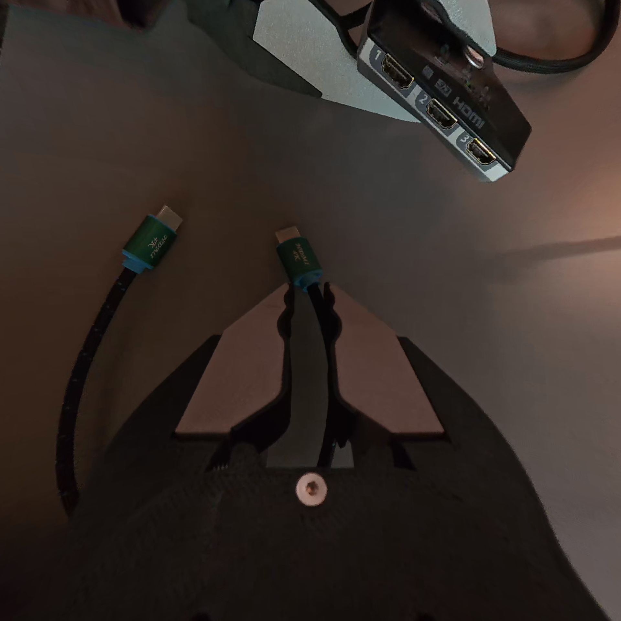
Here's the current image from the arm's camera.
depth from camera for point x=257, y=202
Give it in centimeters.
The depth is 16.9 centimeters.
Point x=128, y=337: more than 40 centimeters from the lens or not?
No.
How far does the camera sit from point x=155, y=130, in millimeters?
Roughly 176 millimeters from the viewpoint.
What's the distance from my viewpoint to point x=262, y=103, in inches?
Maybe 7.0 inches.
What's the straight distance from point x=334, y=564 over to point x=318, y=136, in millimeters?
Estimated: 207 millimeters.
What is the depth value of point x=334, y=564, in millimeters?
Around 41 millimeters.
